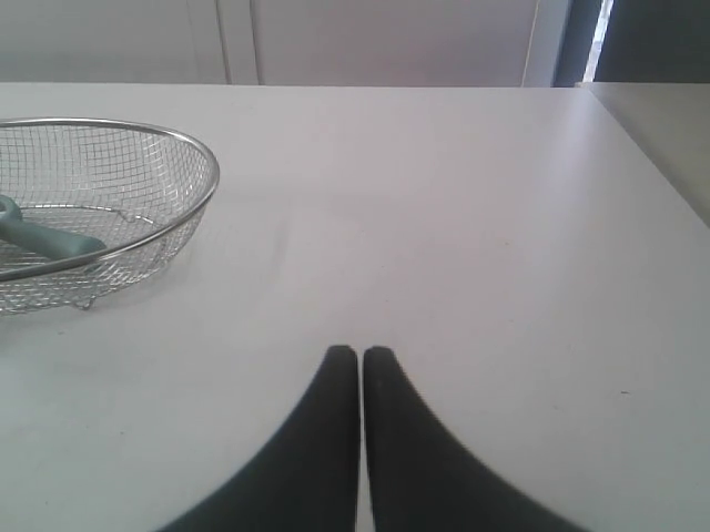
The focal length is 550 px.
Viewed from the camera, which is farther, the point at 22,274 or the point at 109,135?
the point at 109,135

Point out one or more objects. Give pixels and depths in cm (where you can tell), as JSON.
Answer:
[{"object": "basket", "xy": [168, 212]}, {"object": "peeler handle", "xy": [50, 239], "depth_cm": 38.7}]

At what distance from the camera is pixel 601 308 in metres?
0.367

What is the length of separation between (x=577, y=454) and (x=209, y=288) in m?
0.248

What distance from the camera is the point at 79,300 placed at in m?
0.355

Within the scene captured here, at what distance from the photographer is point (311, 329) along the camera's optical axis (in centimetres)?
34.9

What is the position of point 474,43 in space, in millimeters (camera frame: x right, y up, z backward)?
(214, 354, -975)

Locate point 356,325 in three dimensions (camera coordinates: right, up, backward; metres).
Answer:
(0.002, -0.053, -0.352)

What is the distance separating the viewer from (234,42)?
98.4cm

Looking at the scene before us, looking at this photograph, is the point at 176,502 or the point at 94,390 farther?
the point at 94,390

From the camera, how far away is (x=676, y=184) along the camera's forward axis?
51.3cm

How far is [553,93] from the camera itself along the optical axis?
2.301ft

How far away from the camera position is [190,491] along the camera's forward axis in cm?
25.9

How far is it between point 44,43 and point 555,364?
1.038 metres

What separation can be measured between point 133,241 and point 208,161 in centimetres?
9.2

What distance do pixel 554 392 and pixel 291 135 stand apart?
390mm

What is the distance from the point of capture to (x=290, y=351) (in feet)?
1.091
